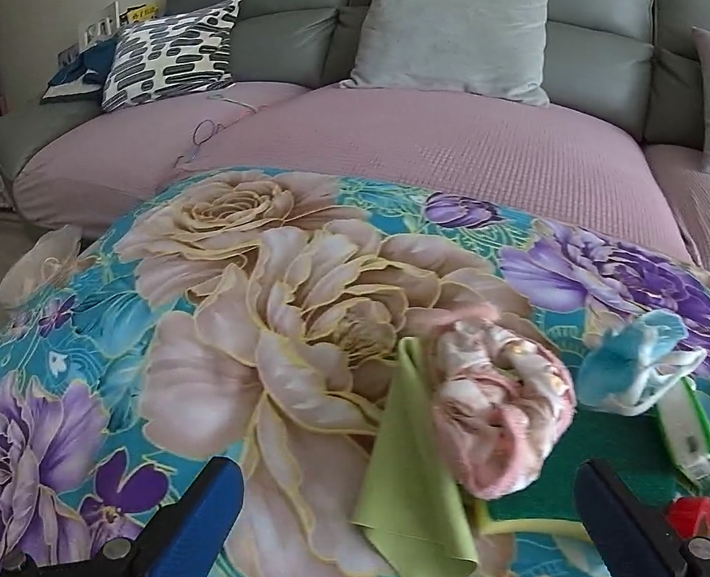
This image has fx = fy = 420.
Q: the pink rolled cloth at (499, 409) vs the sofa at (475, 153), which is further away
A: The sofa.
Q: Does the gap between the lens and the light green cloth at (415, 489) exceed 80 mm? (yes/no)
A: Yes.
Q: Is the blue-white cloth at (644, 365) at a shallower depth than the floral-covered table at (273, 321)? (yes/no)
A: Yes.
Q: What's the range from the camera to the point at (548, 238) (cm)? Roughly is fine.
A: About 33 cm.
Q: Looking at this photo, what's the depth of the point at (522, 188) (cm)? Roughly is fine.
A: About 42 cm.
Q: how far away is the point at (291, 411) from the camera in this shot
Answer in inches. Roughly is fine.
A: About 9 in.
